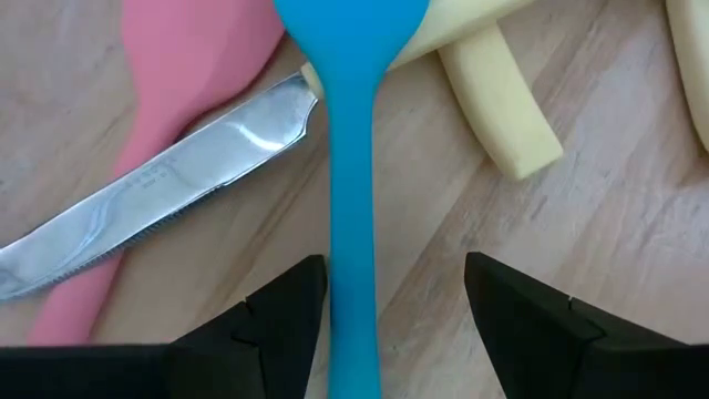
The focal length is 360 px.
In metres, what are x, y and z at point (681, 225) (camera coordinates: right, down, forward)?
(0.099, 0.007, 0.108)

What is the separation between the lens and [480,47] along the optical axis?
8.4 cm

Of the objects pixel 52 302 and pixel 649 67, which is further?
pixel 649 67

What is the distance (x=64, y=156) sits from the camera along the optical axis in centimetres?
7.9

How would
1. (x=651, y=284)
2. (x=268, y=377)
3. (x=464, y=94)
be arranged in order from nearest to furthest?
(x=268, y=377), (x=464, y=94), (x=651, y=284)

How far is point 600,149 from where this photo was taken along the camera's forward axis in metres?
0.102

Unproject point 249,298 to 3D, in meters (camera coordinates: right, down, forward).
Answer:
(-0.023, 0.020, 0.076)

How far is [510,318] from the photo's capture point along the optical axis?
7.9 cm

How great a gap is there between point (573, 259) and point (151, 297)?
11.1cm

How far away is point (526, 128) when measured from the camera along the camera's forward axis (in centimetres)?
8.9

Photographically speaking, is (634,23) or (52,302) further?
(634,23)

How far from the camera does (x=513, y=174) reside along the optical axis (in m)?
0.090

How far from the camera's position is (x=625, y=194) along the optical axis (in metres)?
0.104

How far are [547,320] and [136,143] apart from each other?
9.1 centimetres

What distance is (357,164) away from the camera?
0.239 feet

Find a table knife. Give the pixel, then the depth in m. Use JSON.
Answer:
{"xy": [166, 182], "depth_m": 0.078}

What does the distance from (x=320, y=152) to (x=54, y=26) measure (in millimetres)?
63

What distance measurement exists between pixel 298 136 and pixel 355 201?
0.062ft
